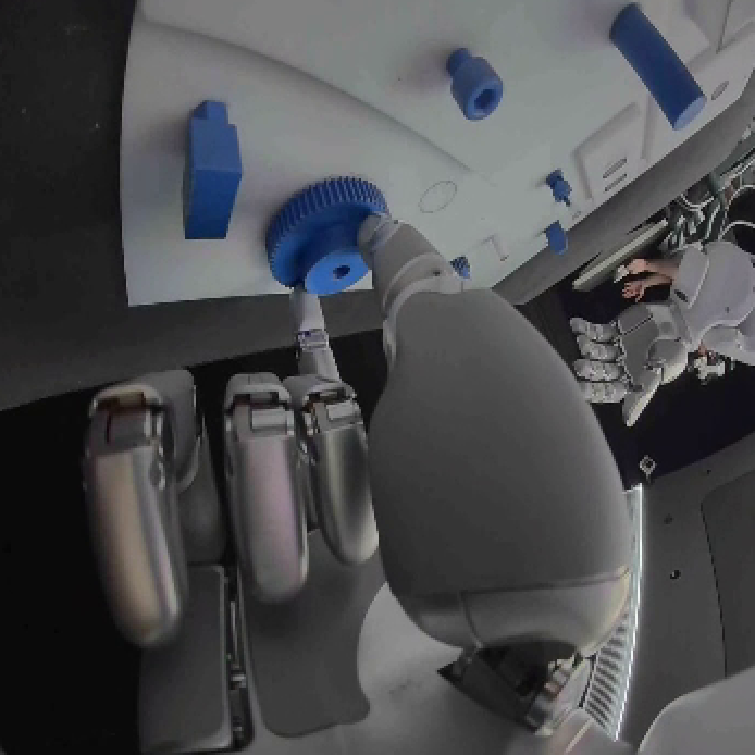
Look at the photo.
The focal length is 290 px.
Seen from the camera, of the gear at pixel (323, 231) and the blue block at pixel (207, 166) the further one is the gear.
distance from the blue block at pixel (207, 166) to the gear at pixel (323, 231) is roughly 66 millimetres
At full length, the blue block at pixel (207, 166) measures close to 32 millimetres.
